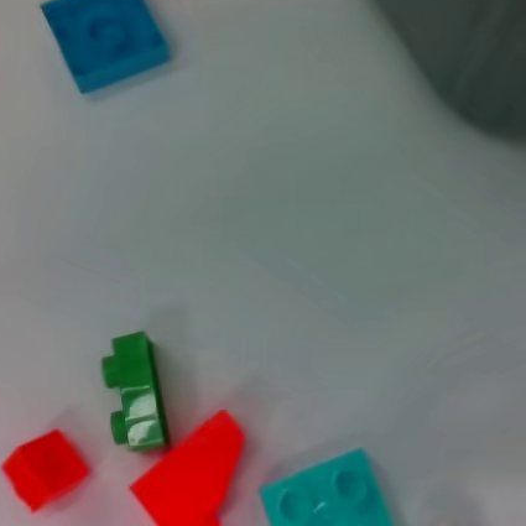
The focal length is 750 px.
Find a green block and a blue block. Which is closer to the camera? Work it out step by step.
Green block: at (135, 391), depth ≈ 20.7 cm
Blue block: at (105, 31), depth ≈ 24.9 cm
Depths: 20.7 < 24.9
Closer: green block
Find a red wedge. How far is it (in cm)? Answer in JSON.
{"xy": [189, 477], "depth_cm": 20.2}
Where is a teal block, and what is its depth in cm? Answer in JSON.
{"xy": [326, 499], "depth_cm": 20.3}
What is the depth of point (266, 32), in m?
0.262
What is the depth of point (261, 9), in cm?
26.5
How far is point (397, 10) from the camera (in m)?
0.245
